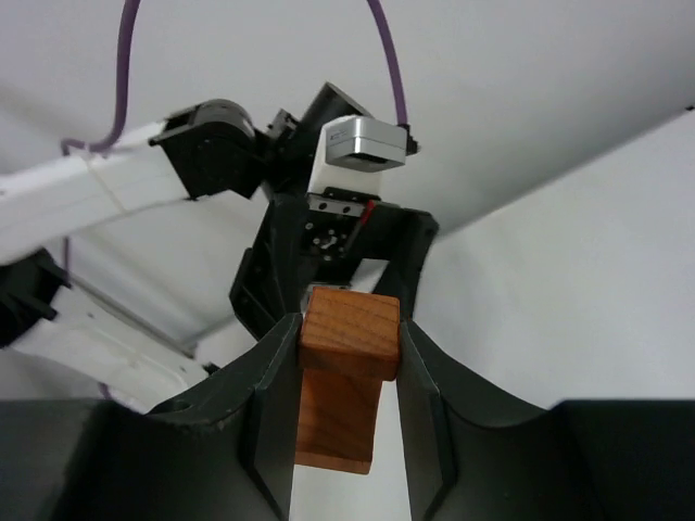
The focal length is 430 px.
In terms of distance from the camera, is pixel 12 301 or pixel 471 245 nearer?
pixel 12 301

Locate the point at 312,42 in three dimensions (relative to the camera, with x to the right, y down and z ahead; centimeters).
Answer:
(-5.9, -30.6, 58.3)

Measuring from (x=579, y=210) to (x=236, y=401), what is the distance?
23.87 inches

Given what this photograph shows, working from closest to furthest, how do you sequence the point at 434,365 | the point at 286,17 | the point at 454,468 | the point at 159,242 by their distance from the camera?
1. the point at 454,468
2. the point at 434,365
3. the point at 286,17
4. the point at 159,242

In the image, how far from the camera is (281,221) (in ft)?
0.88

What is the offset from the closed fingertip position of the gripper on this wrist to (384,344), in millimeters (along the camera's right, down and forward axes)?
(11, 2, -23)

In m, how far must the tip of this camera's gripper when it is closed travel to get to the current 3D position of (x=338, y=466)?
0.05

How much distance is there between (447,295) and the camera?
0.62m

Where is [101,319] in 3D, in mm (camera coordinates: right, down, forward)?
(-264, 56, 440)

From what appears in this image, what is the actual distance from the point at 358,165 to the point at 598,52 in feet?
1.79

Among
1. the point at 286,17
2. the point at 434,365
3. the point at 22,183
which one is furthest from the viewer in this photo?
the point at 286,17

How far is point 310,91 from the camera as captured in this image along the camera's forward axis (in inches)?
24.45

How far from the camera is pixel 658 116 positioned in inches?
27.03

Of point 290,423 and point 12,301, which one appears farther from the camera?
point 12,301

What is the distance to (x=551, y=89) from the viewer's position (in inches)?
25.64

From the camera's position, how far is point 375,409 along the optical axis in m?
0.15

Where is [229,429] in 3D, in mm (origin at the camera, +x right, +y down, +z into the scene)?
(-18, 23, 60)

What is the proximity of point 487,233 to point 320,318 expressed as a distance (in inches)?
22.19

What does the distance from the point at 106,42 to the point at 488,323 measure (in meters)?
0.62

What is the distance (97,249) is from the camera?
0.79 meters

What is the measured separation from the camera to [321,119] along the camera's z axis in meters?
0.34

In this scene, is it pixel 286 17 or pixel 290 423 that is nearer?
pixel 290 423

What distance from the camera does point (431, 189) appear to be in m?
0.76

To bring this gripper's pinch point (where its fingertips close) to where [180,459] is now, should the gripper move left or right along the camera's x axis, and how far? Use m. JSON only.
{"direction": "left", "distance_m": 0.017}

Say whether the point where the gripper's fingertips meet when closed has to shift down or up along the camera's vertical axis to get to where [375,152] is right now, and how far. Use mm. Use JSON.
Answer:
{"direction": "up", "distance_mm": 91}

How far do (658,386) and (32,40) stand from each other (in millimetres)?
831

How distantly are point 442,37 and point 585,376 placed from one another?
0.48 metres
